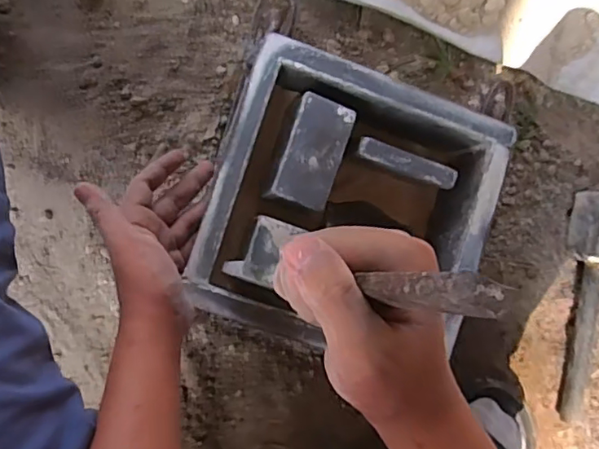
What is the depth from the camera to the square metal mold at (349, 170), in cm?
51.9
